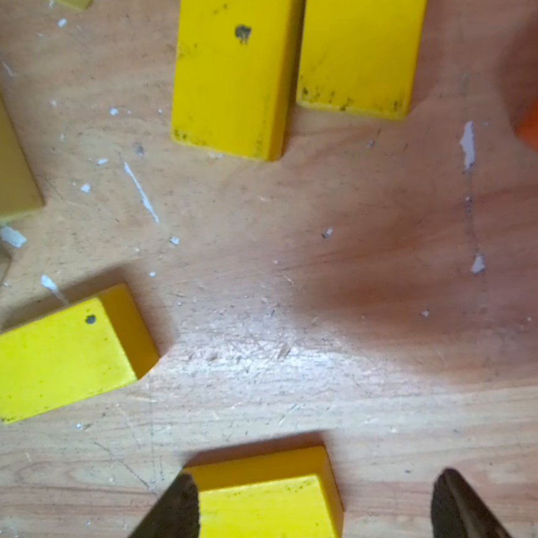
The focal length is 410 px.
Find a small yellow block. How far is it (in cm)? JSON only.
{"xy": [86, 350], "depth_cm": 13.7}
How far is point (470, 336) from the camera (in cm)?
13.2
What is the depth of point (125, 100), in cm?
13.1
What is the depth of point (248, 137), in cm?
11.3
